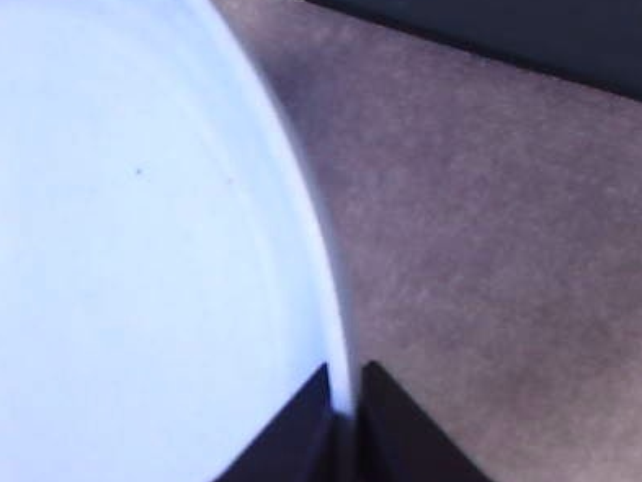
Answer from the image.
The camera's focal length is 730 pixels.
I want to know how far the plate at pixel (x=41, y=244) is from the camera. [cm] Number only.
16.8
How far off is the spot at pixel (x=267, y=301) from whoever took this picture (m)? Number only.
0.137
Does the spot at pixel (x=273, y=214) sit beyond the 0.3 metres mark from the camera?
no
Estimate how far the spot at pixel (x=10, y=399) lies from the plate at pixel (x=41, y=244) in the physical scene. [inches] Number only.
1.6
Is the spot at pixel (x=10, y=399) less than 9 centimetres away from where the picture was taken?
no
